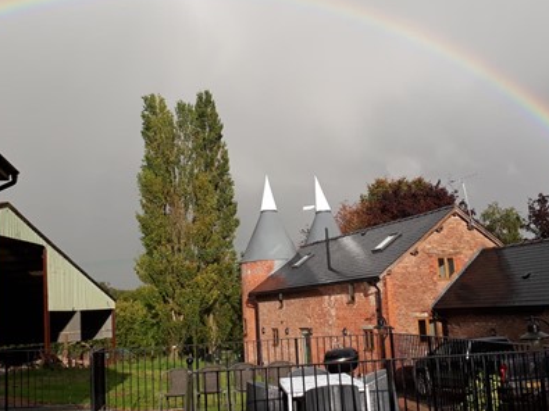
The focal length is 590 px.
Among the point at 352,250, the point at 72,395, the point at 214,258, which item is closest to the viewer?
the point at 72,395

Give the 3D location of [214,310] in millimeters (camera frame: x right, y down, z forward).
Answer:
(-3420, 6041, 33778)

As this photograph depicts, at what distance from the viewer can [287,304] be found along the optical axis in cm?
2827

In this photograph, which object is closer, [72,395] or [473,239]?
[72,395]

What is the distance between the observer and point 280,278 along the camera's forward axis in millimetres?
30654

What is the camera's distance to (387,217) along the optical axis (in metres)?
45.3

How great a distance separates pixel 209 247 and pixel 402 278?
14673mm

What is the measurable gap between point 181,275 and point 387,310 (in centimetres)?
1486

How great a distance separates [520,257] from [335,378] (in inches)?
596

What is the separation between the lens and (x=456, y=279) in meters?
22.7

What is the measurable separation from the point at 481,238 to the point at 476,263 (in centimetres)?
165

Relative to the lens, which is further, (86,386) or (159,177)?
(159,177)

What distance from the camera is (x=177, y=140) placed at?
3579 cm

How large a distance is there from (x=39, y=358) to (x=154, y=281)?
8.93 m

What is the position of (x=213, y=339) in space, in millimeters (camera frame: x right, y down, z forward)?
(-3468, 7646, 33436)

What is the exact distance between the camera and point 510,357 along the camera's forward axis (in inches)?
280

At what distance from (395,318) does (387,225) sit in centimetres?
689

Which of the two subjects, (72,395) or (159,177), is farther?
(159,177)

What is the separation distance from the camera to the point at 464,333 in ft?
66.5

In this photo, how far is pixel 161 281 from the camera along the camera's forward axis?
109 ft

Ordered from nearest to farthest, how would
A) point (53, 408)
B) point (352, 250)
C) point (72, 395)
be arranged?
point (53, 408), point (72, 395), point (352, 250)

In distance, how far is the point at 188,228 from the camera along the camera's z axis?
34.1m

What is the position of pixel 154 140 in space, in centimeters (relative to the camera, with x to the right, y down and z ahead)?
(-703, -379, 3494)
